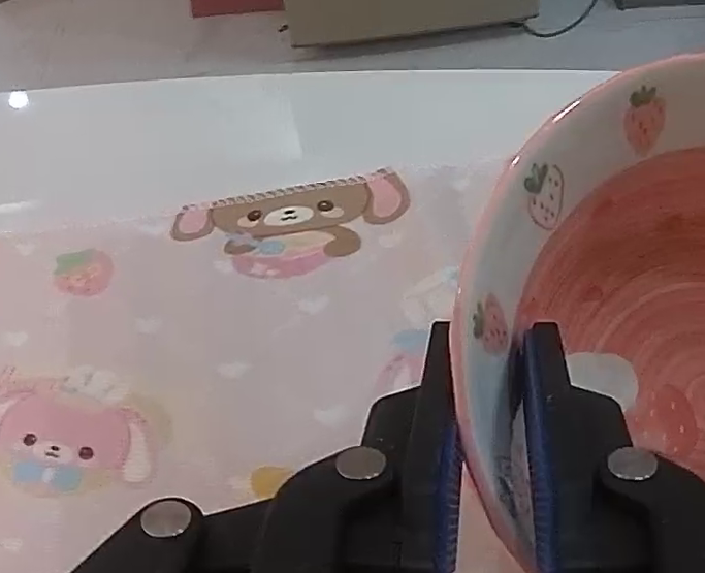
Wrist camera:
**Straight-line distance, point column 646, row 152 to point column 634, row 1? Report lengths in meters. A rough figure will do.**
1.40 m

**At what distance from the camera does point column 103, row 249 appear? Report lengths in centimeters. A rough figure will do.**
26 cm

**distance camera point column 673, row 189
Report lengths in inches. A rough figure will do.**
5 in

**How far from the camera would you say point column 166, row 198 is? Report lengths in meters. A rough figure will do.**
0.26 m

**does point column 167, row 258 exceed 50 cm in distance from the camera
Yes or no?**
No

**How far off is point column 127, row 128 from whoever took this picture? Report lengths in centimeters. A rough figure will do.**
28 cm

